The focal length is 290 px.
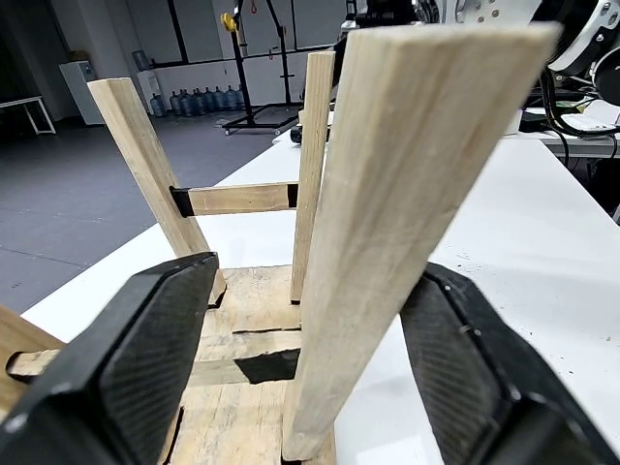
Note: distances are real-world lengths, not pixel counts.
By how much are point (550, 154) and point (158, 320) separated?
83.3 centimetres

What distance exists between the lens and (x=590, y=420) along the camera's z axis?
0.153 feet

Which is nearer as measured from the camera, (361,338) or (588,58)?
(361,338)

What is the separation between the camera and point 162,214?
0.23 meters

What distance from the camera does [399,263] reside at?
64 mm

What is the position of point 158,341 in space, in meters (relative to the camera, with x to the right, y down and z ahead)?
(-0.033, 0.020, 0.064)

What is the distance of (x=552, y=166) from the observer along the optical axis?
1.904 ft

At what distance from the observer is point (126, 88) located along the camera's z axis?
183 mm

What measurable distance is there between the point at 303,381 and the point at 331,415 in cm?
3.0

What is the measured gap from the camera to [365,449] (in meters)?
0.19

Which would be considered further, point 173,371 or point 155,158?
point 155,158

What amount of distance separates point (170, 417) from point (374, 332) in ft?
0.18

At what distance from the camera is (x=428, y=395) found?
0.07 meters

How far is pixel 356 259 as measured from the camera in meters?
0.06

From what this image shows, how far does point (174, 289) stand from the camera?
7.2 cm

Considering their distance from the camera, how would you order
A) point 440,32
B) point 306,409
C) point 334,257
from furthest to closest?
point 306,409
point 334,257
point 440,32

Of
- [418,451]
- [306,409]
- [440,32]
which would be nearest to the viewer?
[440,32]

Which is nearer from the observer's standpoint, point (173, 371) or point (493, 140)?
point (493, 140)

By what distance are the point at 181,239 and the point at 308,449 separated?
175mm

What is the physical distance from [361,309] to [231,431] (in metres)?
0.18

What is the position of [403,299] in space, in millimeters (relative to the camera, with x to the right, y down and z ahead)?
(23, 13, 72)

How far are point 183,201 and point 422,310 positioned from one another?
206 mm

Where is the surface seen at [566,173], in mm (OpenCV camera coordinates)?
(478, -139, 548)
